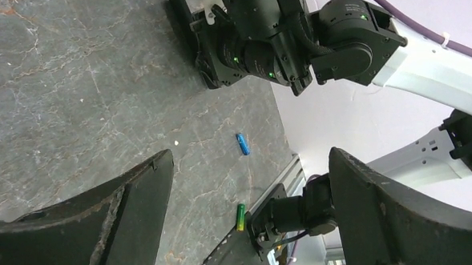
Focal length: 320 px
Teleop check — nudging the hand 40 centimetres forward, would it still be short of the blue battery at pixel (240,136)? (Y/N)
N
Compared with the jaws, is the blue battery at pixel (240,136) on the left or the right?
left
